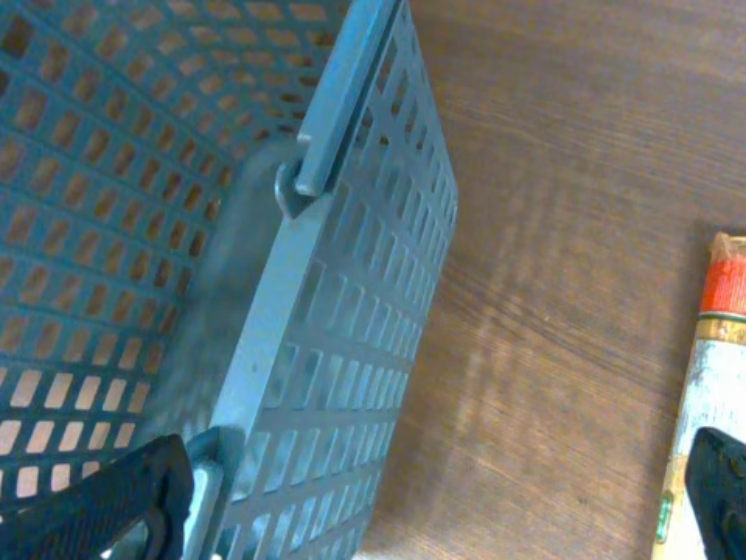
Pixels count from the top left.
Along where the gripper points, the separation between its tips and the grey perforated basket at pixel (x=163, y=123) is 0.343m.
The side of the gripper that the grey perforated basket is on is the left.
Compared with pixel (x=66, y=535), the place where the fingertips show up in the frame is higher.
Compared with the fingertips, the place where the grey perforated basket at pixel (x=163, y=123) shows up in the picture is higher.
